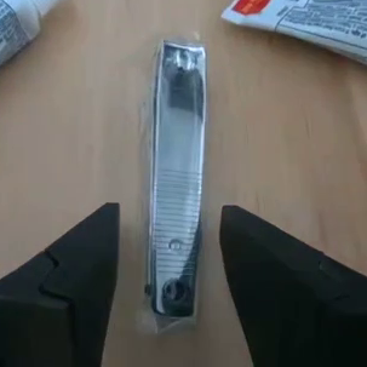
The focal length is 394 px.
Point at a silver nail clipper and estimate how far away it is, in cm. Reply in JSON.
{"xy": [176, 161], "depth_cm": 11.4}
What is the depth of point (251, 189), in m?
0.116
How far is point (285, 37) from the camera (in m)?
0.138
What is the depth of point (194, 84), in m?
0.120
